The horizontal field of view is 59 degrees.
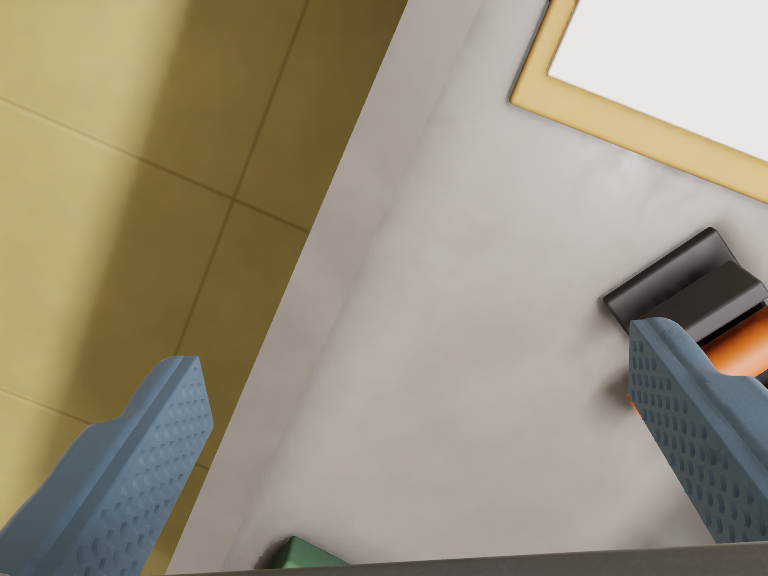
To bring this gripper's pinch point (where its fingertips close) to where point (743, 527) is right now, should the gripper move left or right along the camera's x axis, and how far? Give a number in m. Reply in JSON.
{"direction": "right", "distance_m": 0.048}

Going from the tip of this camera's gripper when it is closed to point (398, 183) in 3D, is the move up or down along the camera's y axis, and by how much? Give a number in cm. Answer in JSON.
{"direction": "up", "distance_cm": 9.4}

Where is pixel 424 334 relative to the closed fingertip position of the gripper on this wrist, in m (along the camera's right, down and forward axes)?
(0.024, 0.014, 0.351)

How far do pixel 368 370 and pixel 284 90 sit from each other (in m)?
0.816

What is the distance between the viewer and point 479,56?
1.448ft

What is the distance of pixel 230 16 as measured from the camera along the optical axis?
116.8cm

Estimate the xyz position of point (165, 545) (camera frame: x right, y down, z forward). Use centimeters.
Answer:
(-51.0, 60.1, 158.4)

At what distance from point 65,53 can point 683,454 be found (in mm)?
1315

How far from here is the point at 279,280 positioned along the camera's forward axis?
1338 millimetres

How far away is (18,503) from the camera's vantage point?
155.5cm

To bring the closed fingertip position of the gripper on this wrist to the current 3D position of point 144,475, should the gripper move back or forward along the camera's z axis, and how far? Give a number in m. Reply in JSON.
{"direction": "back", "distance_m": 0.035}

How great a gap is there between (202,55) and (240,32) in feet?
0.261

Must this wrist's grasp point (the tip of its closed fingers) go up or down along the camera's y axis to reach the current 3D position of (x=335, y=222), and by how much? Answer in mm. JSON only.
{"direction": "up", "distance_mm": 64}

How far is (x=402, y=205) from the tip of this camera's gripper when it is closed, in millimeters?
326

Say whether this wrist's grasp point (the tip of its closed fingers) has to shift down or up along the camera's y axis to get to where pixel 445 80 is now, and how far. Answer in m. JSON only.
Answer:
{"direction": "up", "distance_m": 0.158}

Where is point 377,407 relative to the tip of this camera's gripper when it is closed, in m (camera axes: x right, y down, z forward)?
(-0.012, 0.074, 0.375)

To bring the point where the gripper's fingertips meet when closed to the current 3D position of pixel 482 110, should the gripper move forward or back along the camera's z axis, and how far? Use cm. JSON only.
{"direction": "forward", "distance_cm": 29.1}

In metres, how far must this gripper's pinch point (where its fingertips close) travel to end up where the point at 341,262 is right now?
0.305

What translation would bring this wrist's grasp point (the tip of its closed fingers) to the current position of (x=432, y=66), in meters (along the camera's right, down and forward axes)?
(0.023, -0.157, 0.254)

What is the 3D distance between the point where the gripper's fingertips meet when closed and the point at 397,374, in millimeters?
367
